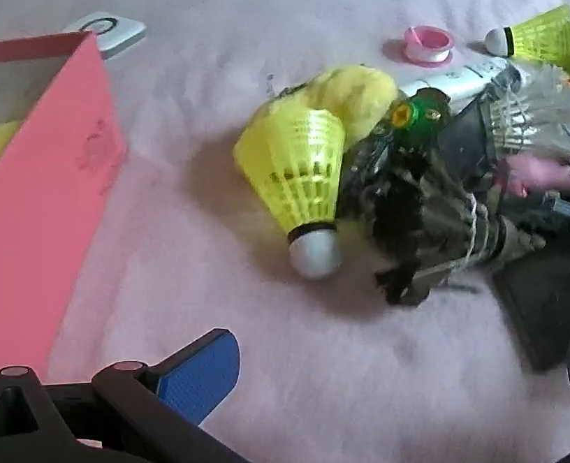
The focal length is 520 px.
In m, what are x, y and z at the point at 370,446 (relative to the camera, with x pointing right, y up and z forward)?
(0.033, -0.093, 0.210)

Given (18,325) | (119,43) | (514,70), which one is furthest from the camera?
(119,43)

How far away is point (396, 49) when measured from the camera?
429mm

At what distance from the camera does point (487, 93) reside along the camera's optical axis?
288mm

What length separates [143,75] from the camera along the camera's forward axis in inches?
16.71

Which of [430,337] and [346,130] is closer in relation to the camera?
[430,337]

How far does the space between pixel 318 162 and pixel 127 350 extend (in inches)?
5.50

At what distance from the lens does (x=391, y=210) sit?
248 millimetres

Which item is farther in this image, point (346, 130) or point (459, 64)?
point (459, 64)

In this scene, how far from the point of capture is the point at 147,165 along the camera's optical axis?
0.344 meters

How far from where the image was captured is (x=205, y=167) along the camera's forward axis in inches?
13.31

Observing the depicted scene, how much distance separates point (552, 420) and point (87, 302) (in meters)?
0.244

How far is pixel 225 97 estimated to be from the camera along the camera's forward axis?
0.390 metres

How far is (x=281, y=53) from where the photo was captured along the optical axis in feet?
1.413

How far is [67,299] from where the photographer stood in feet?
0.903

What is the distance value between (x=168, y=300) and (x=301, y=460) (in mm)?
109

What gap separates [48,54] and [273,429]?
0.256 meters

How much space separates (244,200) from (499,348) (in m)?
0.169

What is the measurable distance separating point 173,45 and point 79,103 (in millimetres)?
205

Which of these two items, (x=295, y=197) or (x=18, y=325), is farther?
(x=295, y=197)

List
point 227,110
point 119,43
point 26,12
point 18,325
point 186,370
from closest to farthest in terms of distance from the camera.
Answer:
point 186,370 < point 18,325 < point 227,110 < point 119,43 < point 26,12

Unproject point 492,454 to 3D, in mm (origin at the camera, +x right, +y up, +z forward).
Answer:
(85, -99, 199)

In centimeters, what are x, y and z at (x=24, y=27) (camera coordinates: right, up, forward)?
(-33.4, 23.6, 54.8)
